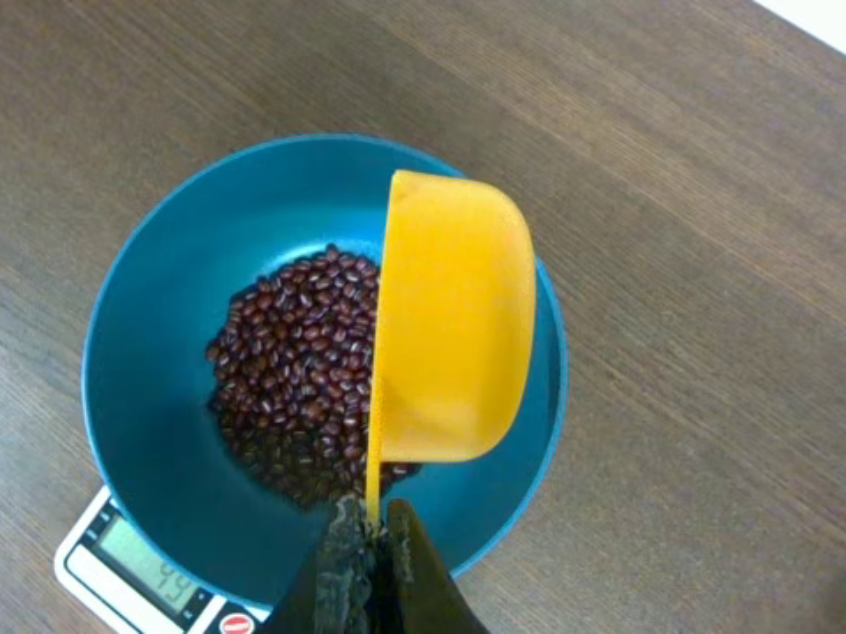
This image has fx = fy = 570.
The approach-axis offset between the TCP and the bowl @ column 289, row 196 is 168 mm.
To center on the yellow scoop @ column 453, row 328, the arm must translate right.
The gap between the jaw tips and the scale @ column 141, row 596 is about 223 mm.
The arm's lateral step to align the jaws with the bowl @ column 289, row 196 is 39 mm left.
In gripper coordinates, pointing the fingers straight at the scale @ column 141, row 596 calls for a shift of 111 mm left and 156 mm down.
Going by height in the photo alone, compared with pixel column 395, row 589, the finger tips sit higher.
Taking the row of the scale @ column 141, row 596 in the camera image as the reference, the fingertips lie above it.
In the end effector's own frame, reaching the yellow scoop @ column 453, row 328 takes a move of 13 mm right, 27 mm up and 20 mm forward.
